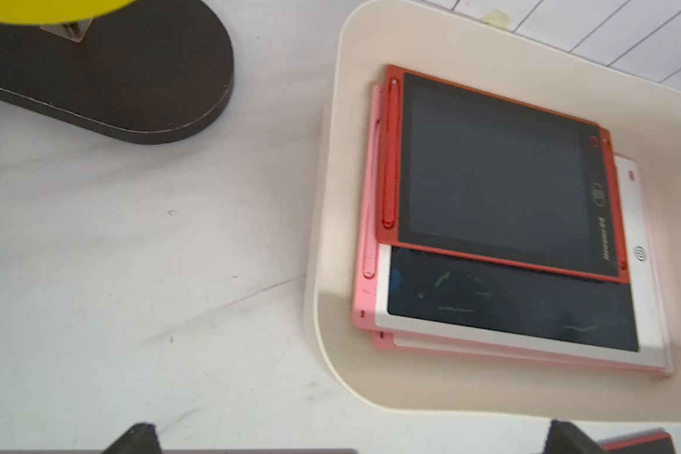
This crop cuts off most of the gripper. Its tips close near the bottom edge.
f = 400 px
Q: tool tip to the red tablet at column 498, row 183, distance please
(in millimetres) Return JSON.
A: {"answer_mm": 279}
